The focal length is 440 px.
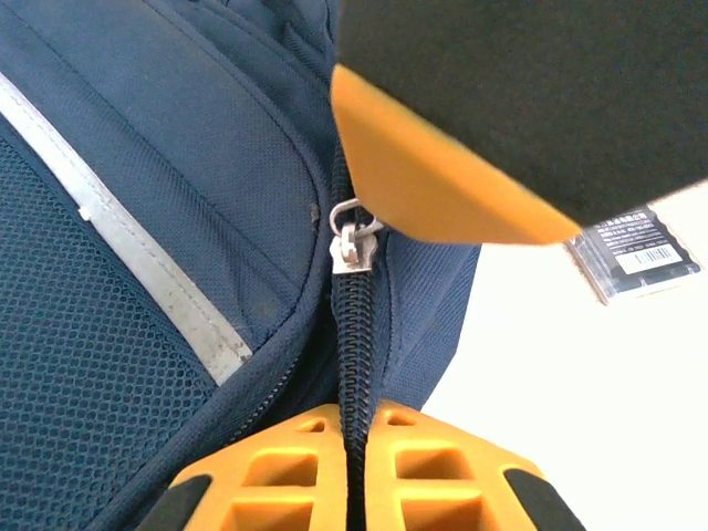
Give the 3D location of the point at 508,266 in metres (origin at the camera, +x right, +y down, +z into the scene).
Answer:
(0.078, 0.000, 0.215)

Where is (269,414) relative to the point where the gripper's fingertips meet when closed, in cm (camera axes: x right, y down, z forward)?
(-2.0, -0.1, 0.5)

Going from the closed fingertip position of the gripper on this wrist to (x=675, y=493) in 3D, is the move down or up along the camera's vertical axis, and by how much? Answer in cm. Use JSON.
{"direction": "down", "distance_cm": 5.4}

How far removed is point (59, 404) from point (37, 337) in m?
0.02

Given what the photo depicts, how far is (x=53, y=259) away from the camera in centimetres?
10.9

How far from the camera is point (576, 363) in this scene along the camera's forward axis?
19.1 centimetres

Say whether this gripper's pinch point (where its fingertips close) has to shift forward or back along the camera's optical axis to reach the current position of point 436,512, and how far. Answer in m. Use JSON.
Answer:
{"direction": "back", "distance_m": 0.033}

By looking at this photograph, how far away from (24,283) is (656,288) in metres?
0.25

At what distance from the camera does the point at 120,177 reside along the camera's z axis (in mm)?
118

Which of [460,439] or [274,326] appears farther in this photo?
[274,326]

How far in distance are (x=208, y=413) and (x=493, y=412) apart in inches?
4.97

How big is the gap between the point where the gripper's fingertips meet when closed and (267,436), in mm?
24

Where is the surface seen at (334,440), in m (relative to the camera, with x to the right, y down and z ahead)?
(-0.003, 0.030, 0.073)

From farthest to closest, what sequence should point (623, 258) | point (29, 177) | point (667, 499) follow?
point (623, 258) > point (667, 499) > point (29, 177)

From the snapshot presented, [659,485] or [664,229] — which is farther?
[664,229]

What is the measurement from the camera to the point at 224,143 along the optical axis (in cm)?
12.7

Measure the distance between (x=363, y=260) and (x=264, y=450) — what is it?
3.9cm

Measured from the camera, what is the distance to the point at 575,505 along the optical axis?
161 mm

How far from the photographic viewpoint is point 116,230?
0.11 meters

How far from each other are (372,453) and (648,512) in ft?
0.51

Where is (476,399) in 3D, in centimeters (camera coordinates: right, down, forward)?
(5.2, 5.5, 17.8)

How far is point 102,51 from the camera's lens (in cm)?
14.0

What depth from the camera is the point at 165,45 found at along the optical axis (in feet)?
0.47

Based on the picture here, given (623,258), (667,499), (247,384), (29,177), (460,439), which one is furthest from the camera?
(623,258)

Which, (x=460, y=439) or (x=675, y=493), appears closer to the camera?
(x=460, y=439)

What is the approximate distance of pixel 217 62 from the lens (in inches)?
5.55

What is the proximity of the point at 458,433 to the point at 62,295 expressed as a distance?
95 millimetres
